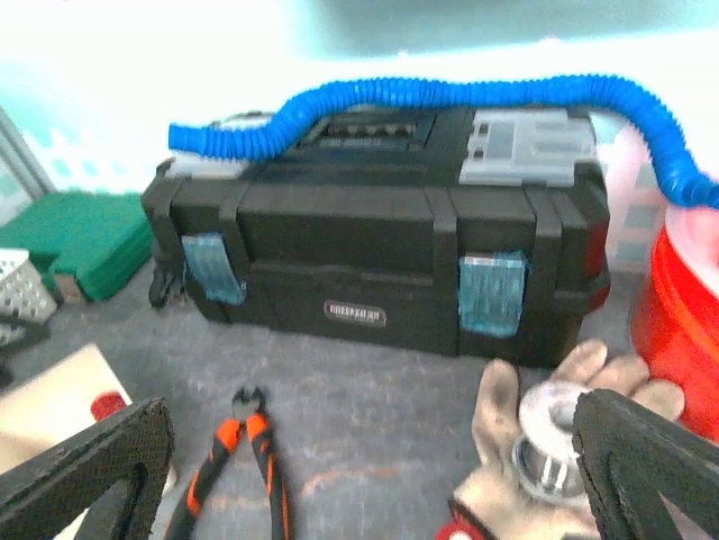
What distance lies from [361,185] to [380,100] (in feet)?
0.426

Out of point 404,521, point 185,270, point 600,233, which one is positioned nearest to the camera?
point 600,233

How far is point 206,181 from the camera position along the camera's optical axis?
381mm

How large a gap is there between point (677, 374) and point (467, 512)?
0.193 meters

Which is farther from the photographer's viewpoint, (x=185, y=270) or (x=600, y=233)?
(x=185, y=270)

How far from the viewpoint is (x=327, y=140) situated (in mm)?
413

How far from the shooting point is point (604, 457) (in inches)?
3.31

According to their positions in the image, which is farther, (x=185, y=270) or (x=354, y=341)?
(x=354, y=341)

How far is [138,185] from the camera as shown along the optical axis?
0.688 m

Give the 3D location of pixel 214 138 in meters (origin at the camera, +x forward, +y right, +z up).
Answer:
(0.358, -0.117, 0.106)

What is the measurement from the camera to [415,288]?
34.8 centimetres

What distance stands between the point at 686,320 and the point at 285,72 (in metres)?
0.450

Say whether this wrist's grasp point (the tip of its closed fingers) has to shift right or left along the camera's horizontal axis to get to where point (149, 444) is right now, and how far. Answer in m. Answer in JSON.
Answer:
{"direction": "left", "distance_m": 0.043}

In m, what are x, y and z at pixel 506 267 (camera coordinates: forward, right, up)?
(0.306, 0.105, 0.001)

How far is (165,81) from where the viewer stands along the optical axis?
0.549 m

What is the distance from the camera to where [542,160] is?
31.4 cm

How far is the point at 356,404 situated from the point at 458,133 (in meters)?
0.255

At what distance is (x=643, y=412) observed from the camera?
0.253ft

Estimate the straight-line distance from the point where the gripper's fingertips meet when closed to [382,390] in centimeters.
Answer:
32.0

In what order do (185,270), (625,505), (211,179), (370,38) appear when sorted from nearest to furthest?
(625,505), (211,179), (185,270), (370,38)

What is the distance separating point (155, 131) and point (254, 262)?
344mm

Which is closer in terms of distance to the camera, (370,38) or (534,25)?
(534,25)

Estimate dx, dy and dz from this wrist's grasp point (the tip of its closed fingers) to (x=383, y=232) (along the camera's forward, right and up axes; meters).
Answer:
(0.234, 0.020, 0.060)

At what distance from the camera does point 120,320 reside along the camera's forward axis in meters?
0.536

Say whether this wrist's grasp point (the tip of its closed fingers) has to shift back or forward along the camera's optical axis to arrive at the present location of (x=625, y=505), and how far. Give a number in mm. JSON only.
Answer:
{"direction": "back", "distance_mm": 17}

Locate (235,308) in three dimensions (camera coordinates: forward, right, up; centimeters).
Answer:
(46.7, -12.9, -4.4)

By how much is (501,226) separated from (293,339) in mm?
260
